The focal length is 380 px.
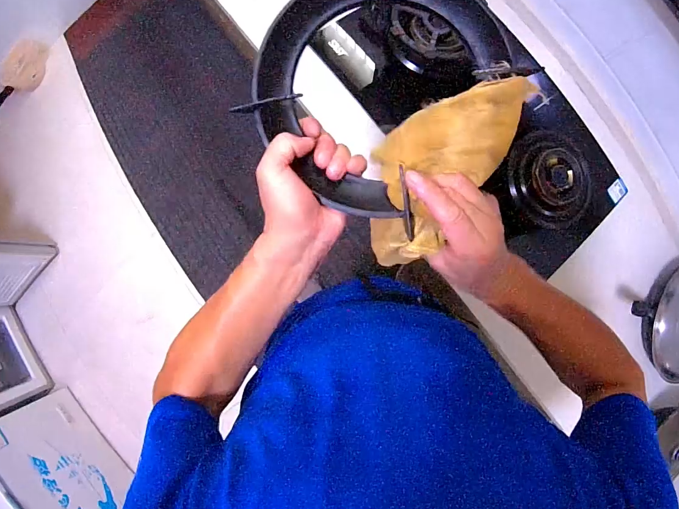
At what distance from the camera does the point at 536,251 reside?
0.726 metres

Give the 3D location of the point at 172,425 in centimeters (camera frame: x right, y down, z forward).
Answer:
(-16.8, 16.8, 31.6)

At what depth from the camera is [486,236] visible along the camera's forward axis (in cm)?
29.2

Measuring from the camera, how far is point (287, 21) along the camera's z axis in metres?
0.288

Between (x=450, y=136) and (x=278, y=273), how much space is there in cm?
20.5

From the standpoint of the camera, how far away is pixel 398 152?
385 mm

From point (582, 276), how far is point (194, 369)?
32.52 inches

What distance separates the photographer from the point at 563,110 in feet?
2.310

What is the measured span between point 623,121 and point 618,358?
0.681 m

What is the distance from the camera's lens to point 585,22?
0.589 m

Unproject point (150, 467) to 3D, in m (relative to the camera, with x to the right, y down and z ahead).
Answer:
(-0.182, 0.199, 0.275)

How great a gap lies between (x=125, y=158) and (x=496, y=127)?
1.720 meters

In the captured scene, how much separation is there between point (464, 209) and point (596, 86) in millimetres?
747

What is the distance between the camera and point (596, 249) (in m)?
0.747

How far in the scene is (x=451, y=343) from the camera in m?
0.374

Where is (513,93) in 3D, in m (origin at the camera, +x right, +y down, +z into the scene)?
(0.153, -0.144, 0.287)

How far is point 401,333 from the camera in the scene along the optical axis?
1.241ft
